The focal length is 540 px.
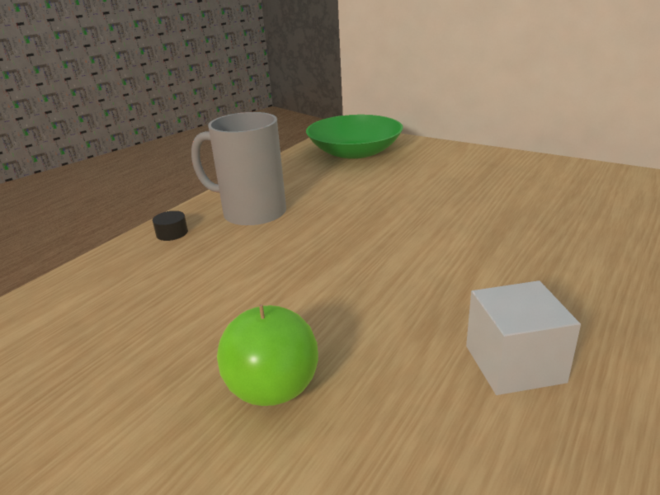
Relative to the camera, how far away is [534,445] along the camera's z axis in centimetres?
33.4

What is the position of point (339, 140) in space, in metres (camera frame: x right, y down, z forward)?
(0.015, -0.169, 0.847)

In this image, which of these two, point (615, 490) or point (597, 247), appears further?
point (597, 247)

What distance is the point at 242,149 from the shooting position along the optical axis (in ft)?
1.884

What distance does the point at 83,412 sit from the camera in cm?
37.9

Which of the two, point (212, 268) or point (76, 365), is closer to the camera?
point (76, 365)

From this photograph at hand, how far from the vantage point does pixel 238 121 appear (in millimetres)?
631

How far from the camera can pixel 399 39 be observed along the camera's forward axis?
0.858 meters

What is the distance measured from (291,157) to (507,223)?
1.164 ft

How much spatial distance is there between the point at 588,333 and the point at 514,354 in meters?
0.107

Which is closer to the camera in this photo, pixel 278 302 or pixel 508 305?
pixel 508 305

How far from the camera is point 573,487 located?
0.307 metres

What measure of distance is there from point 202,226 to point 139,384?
0.844 ft

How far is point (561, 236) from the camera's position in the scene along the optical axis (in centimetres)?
55.8

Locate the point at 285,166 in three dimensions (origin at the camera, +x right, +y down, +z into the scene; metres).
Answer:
(-0.064, -0.118, 0.779)

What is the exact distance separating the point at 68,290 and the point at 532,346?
0.421m

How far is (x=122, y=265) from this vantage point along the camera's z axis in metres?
0.556
